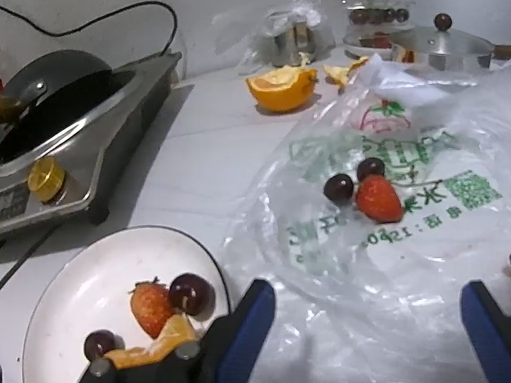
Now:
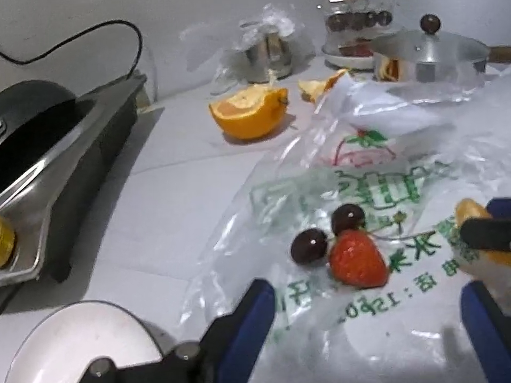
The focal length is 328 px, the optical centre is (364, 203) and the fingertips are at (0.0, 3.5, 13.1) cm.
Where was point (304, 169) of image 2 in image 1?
[337, 128]
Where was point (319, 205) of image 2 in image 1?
[345, 160]
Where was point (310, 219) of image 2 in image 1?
[339, 169]
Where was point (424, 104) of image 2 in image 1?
[437, 84]
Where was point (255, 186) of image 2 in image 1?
[293, 141]
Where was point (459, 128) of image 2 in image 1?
[463, 107]
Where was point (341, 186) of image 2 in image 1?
[364, 148]
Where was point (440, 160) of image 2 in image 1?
[447, 132]
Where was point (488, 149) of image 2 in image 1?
[487, 124]
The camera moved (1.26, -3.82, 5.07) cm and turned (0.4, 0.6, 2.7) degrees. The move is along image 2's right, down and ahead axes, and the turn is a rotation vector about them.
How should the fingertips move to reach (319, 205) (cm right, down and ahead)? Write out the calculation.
In image 1: (345, 160)
Lens distortion: small
Corrected for the turn = (345, 160) rotated by (-0.4, -0.6, -2.7) degrees = (340, 163)
Disparity in y = 163 - 205 = -42 px
Pixels from centre = 163 - 203 = -40 px
Depth = (focal length * move down - pixels from centre * move ahead) / disparity = (328 * (-3.82) - (-40) * 5.07) / (-42) = (-1252.96 - (-202.8)) / (-42) = -1050.16 / (-42) = 25.0 cm
Right of the camera = (x - centre x) * depth / focal length = (319 - 364) * 25.0 / 328 = -3.4 cm
Down from the camera = (y - centre y) * depth / focal length = (205 - 203) * 25.0 / 328 = 0.2 cm
Offset = (right, down, depth) - fingertips = (-3.4, 0.2, 25.0) - (0.0, 3.5, 13.1) = (-3.4, -3.3, 11.9) cm
Between the fingers? no
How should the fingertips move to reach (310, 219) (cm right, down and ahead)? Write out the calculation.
In image 1: (339, 169)
Lens distortion: small
Corrected for the turn = (339, 169) rotated by (-0.4, -0.6, -2.7) degrees = (334, 173)
Disparity in y = 173 - 219 = -46 px
Pixels from centre = 173 - 203 = -30 px
Depth = (focal length * move down - pixels from centre * move ahead) / disparity = (328 * (-3.82) - (-30) * 5.07) / (-46) = (-1252.96 - (-152.1)) / (-46) = -1100.86 / (-46) = 23.9 cm
Right of the camera = (x - centre x) * depth / focal length = (310 - 364) * 23.9 / 328 = -3.9 cm
Down from the camera = (y - centre y) * depth / focal length = (219 - 203) * 23.9 / 328 = 1.2 cm
Offset = (right, down, depth) - fingertips = (-3.9, 1.2, 23.9) - (0.0, 3.5, 13.1) = (-3.9, -2.3, 10.8) cm
Between the fingers? no
